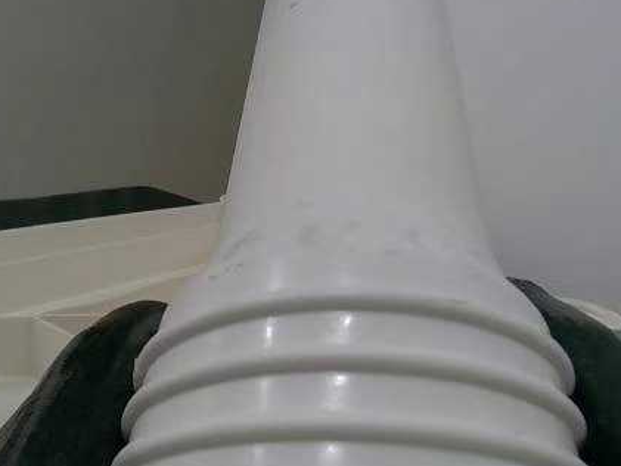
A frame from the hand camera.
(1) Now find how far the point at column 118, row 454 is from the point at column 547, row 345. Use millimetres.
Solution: About 46 mm.
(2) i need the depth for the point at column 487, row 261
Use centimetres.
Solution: About 7 cm.
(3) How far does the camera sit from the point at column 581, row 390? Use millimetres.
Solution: About 69 mm.
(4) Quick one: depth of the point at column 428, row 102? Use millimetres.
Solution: About 79 mm.
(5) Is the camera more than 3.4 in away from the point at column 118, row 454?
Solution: No.
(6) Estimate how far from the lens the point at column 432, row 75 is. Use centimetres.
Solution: About 8 cm.
